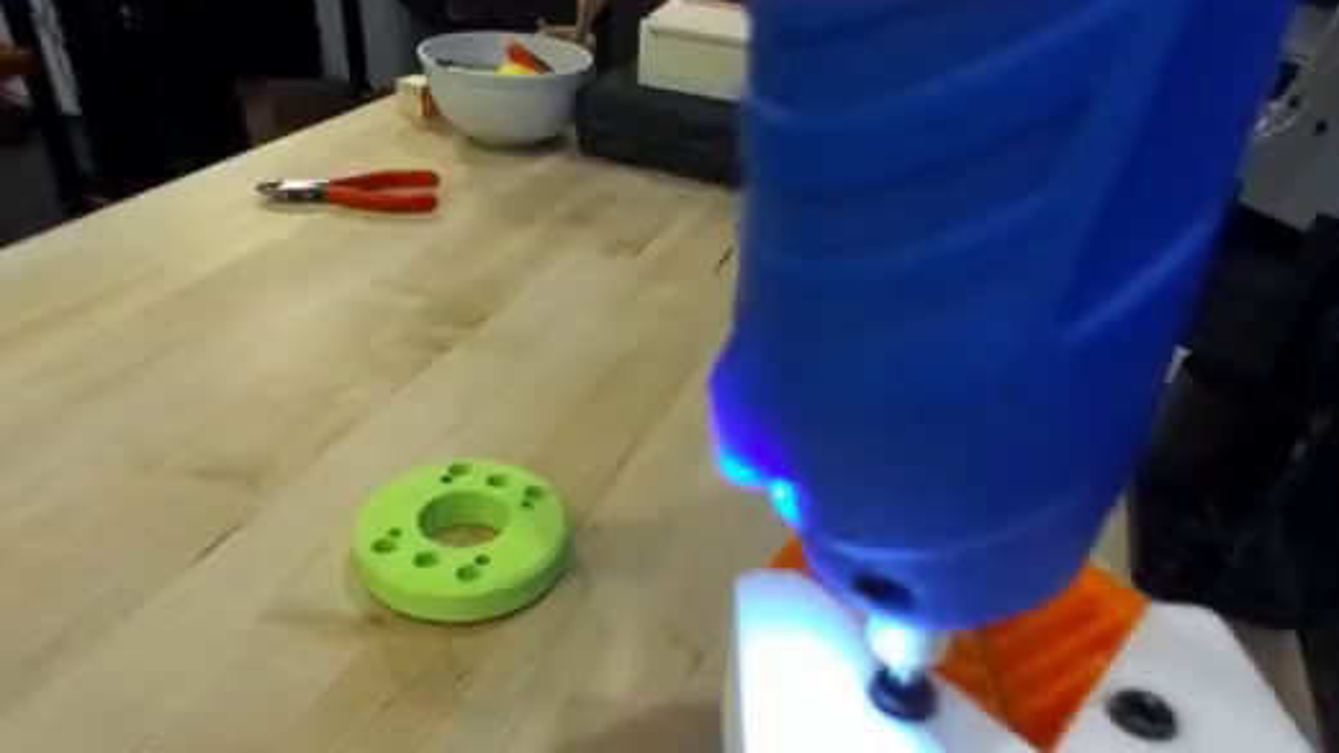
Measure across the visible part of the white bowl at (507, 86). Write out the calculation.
Actual size ~ 12.6 cm
Opposite edges: (430, 88), (579, 88)
Apparent size = 579 - 430 = 149 px
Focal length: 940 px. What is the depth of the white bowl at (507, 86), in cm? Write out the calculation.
Distance from the camera = focal length * actual size / apparent size = 940 * 12.6 / 149 = 79.5 cm
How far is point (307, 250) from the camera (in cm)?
64.1
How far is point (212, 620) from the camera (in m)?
0.367
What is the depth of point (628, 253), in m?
0.681
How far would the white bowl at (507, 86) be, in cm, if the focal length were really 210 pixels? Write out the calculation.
Distance from the camera = focal length * actual size / apparent size = 210 * 12.6 / 149 = 17.8 cm
